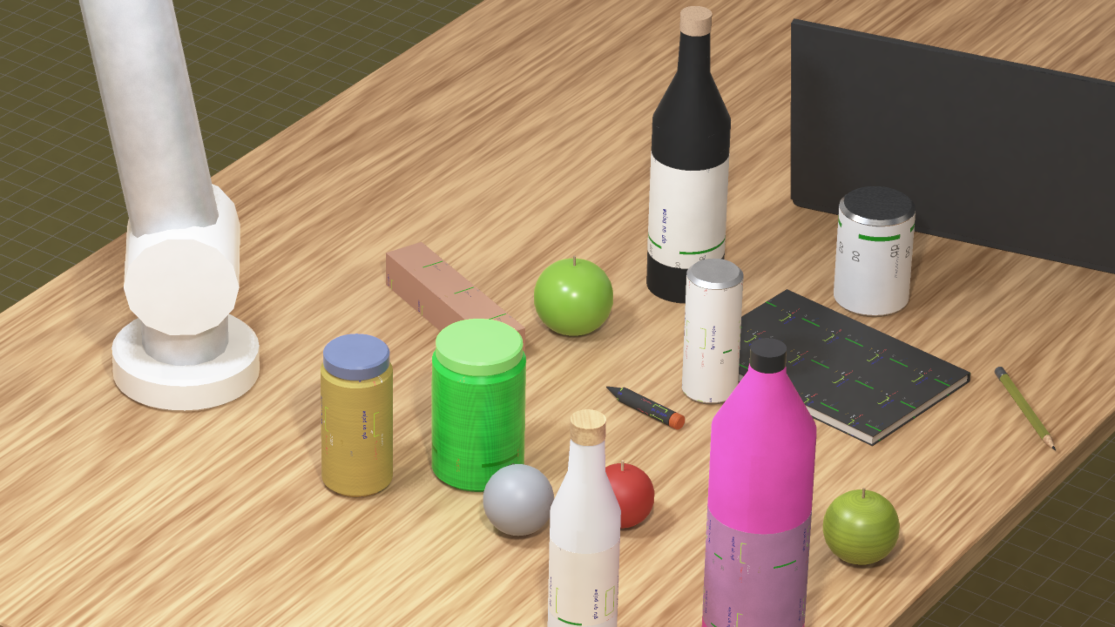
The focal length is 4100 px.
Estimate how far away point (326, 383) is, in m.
3.674
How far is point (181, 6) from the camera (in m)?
5.930
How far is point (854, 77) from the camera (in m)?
4.063
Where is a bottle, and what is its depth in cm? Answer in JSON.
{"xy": [760, 499], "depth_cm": 340.2}
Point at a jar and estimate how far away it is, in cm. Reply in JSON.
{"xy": [356, 415], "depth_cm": 367.6}
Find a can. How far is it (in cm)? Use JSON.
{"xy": [712, 330], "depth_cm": 382.6}
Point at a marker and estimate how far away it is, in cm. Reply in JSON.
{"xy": [648, 407], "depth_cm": 384.5}
